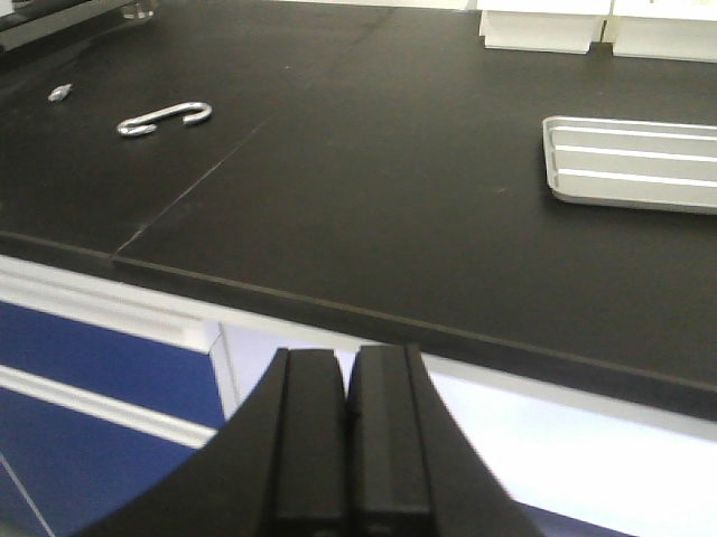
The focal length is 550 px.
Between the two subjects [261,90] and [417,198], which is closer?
[417,198]

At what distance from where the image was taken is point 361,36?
803mm

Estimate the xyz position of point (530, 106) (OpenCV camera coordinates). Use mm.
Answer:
(188, -143, 570)

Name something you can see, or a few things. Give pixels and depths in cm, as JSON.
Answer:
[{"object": "metal hook", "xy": [165, 113], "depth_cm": 57.3}]

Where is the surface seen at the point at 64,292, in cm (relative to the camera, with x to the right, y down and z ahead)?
(-23.9, 4.0, 47.1)

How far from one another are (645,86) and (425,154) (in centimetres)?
29.2

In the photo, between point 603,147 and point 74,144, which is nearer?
point 603,147

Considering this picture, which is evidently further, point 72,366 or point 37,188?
point 72,366

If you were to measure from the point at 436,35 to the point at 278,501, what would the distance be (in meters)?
0.803

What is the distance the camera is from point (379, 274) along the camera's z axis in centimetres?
36.3

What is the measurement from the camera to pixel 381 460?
0.083 meters

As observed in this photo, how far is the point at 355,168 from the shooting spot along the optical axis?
47.6 centimetres

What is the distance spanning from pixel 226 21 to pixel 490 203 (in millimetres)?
653

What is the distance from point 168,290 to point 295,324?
98mm

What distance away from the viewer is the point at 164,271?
379 millimetres

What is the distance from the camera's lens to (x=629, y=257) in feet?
1.203

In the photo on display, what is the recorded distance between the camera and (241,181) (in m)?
0.462

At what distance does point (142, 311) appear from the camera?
450mm
